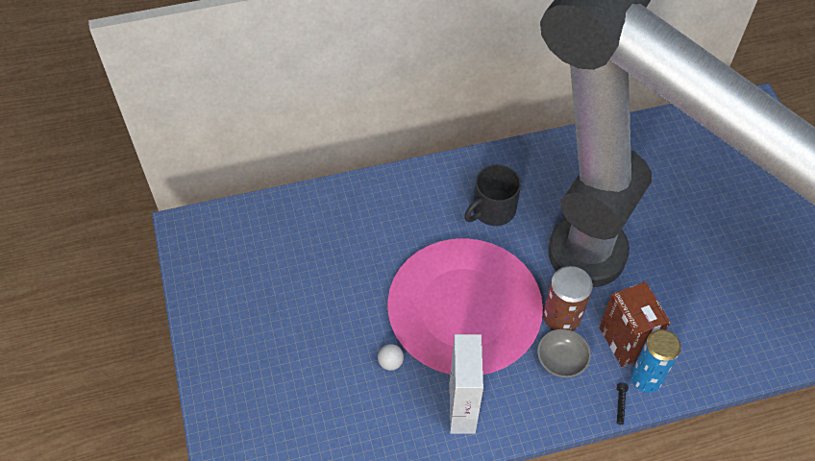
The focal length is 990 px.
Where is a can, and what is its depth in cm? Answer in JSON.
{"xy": [655, 360], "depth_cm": 152.0}
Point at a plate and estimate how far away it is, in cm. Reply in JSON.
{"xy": [464, 303], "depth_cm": 170.5}
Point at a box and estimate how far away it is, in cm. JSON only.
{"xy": [465, 383], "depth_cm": 142.9}
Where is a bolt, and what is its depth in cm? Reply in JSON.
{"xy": [621, 402], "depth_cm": 159.8}
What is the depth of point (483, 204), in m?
1.748
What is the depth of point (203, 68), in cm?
173.1
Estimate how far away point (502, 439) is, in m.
1.579
